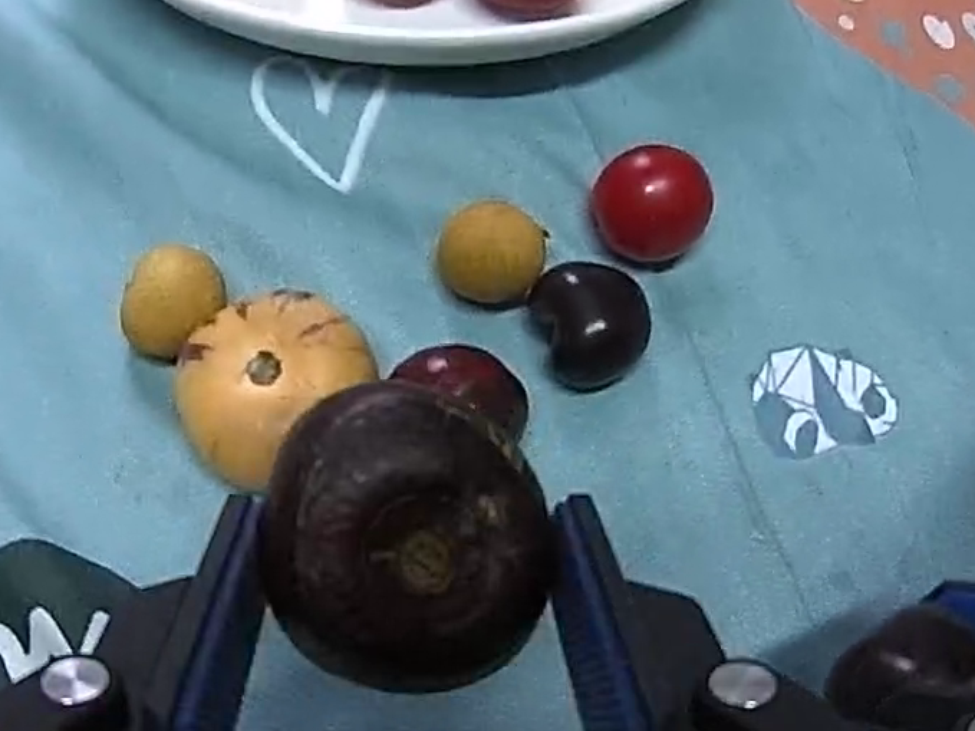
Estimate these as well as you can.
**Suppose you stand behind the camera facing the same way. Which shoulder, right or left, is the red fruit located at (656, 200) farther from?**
left

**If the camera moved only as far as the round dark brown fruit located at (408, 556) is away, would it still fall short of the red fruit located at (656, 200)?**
yes

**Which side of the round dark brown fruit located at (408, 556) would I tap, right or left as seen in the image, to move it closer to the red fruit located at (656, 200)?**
left

